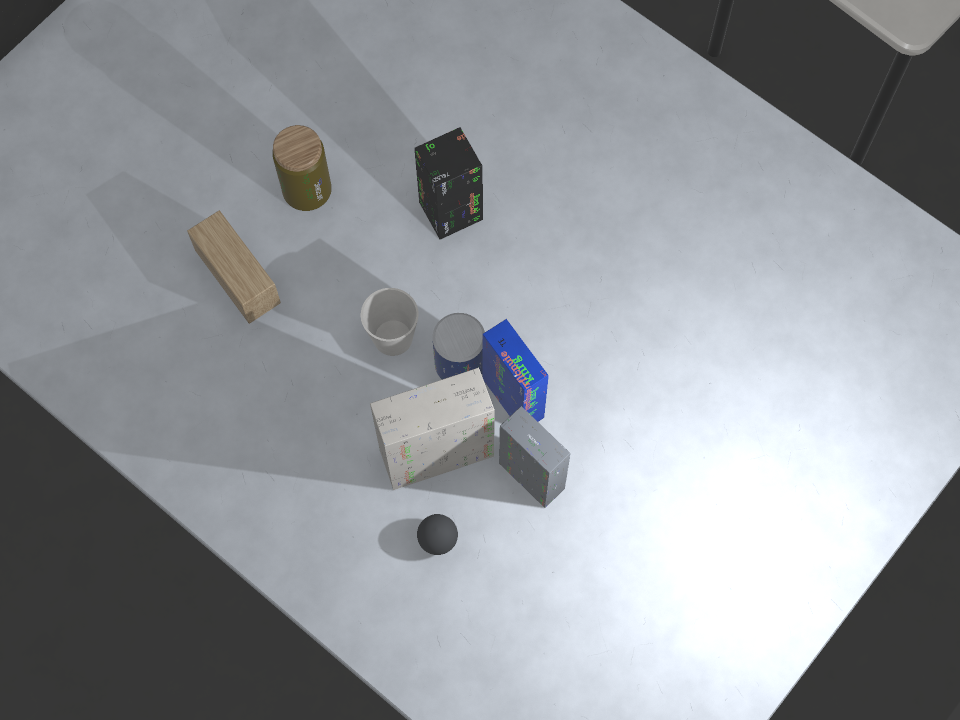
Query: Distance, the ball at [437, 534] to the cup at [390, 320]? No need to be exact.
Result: 0.3 m
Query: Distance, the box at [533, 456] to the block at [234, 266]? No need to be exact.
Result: 0.5 m
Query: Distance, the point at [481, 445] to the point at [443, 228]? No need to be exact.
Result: 0.4 m
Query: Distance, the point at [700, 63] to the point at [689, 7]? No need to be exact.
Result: 1.0 m
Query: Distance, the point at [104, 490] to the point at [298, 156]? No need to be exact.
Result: 1.0 m
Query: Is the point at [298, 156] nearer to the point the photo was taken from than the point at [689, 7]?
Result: yes
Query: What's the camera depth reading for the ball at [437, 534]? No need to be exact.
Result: 2.2 m
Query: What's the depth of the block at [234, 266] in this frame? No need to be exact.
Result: 2.3 m
